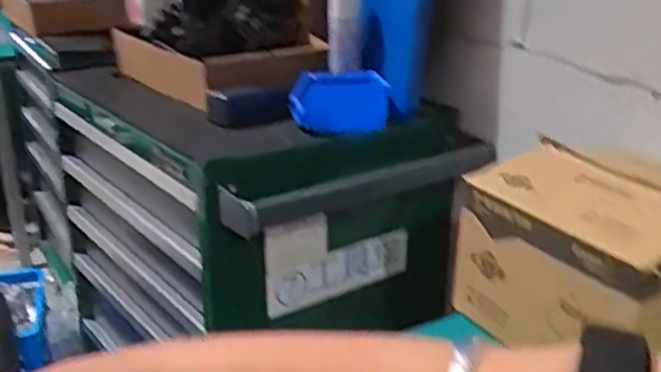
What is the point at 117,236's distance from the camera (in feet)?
5.514

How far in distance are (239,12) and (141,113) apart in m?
0.243

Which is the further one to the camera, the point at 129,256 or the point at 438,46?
the point at 129,256

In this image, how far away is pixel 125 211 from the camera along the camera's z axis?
164.5cm

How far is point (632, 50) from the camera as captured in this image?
2.940ft

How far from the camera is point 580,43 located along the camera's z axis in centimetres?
96.2

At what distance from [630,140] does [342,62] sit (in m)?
0.485

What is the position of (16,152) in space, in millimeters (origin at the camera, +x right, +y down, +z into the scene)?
(-1081, -114, 2658)

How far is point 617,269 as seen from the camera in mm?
674

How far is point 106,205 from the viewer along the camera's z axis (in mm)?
1608

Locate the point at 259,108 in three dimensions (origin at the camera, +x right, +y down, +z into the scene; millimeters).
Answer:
(-108, -118, 1161)

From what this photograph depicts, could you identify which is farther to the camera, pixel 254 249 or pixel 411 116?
pixel 411 116

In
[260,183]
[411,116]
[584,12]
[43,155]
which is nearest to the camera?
[584,12]

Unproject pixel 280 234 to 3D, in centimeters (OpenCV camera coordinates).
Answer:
(-6.7, 6.6, 100.9)

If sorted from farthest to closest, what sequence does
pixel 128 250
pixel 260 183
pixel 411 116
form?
1. pixel 128 250
2. pixel 411 116
3. pixel 260 183

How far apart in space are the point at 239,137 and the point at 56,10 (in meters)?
0.661

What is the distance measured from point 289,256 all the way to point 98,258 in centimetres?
83.7

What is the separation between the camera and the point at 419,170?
1.070m

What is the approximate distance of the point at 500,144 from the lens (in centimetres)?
110.6

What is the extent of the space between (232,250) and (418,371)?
2.460ft

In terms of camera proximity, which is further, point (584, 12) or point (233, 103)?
point (233, 103)

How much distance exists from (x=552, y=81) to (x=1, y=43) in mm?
1646

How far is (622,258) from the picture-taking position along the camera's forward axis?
66.5cm
